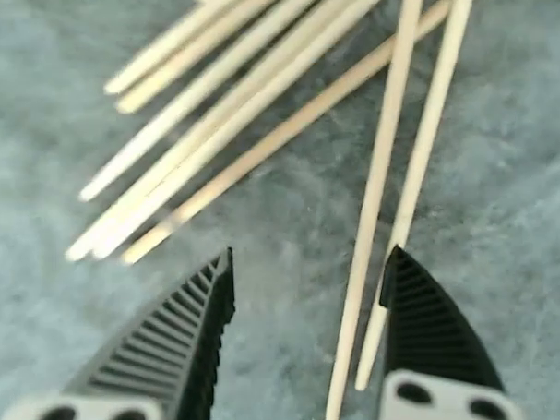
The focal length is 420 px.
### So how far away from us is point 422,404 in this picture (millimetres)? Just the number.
73

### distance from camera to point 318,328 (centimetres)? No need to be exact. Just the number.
16

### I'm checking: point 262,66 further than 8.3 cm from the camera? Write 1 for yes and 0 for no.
1

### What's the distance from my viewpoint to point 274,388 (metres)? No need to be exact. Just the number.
0.17

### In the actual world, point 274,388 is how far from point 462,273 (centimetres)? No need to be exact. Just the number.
9

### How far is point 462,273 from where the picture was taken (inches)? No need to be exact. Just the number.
6

